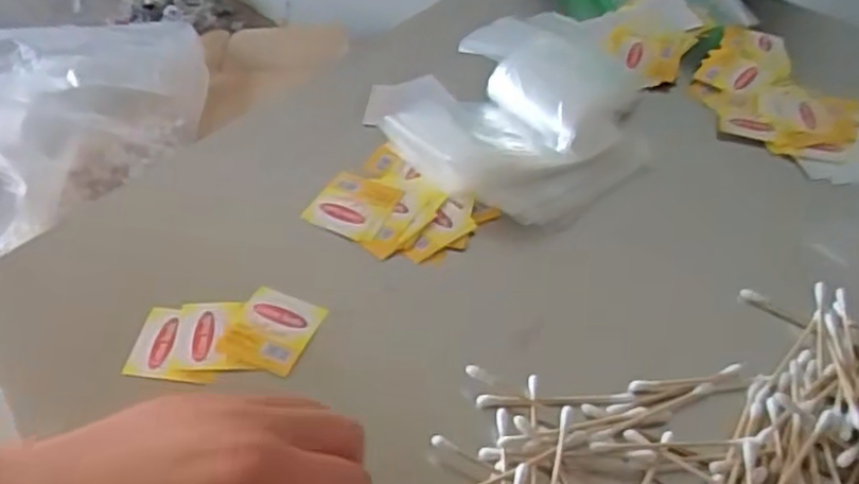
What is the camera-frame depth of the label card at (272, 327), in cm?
36.2
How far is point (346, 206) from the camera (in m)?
0.42
